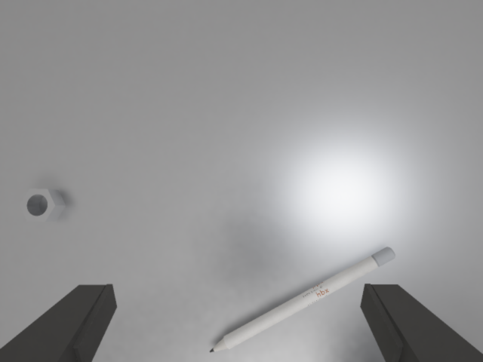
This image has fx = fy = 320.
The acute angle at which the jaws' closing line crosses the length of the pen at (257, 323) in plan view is 29 degrees.
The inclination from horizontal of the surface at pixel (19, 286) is 0 degrees.
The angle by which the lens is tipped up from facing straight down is 6 degrees.
